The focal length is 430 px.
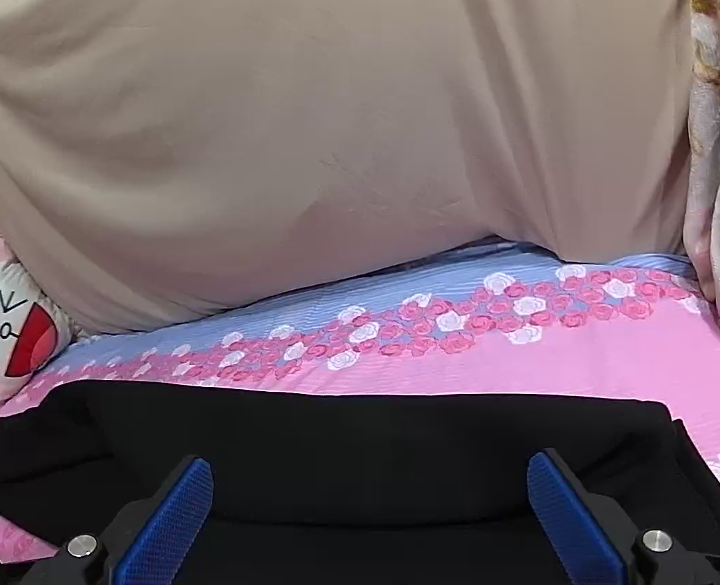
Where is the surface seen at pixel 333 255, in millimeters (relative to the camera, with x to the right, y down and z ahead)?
(-35, -49, 570)

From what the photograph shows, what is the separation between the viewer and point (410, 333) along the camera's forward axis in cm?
46.7

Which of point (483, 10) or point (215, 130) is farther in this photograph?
point (215, 130)

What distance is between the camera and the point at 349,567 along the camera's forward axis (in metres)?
0.226

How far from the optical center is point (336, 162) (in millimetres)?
474

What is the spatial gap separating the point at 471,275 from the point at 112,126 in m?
0.517

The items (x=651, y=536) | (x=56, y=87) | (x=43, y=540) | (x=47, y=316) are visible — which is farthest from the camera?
(x=47, y=316)

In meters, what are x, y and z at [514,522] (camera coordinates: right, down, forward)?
(0.092, 0.134, 0.215)

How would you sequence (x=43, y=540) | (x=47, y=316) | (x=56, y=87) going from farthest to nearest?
1. (x=47, y=316)
2. (x=56, y=87)
3. (x=43, y=540)

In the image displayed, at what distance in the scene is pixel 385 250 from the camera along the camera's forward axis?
562 mm

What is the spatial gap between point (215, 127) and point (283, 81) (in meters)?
0.100

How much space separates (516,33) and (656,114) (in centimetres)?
17.0

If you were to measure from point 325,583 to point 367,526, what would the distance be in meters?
0.048

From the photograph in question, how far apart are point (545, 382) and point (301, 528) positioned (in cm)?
22.8

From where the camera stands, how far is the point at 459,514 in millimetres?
221

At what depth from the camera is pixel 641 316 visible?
35.5 cm

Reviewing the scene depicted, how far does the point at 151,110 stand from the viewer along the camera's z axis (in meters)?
0.455

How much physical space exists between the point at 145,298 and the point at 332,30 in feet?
1.853

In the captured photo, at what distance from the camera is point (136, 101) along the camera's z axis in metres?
0.450

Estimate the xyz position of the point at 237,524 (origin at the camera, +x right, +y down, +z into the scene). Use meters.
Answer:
(-0.095, 0.174, 0.281)

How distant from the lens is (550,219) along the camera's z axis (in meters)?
0.464

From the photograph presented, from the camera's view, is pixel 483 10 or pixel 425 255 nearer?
pixel 483 10

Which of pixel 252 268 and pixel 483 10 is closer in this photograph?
pixel 483 10
